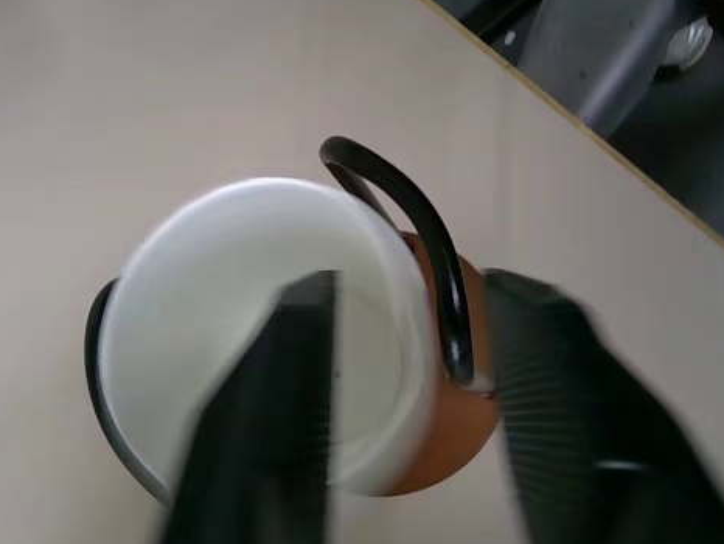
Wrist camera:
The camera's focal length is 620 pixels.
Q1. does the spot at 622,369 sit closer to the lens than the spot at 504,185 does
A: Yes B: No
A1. A

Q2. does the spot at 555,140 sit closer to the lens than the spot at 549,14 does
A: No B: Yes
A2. B

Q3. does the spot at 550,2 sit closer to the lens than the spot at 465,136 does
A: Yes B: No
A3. B

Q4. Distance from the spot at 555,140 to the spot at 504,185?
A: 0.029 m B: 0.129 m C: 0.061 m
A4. A

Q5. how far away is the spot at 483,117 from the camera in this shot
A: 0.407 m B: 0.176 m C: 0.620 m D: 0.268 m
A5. D

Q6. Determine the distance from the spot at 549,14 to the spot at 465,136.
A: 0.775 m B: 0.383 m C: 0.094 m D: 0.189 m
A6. D

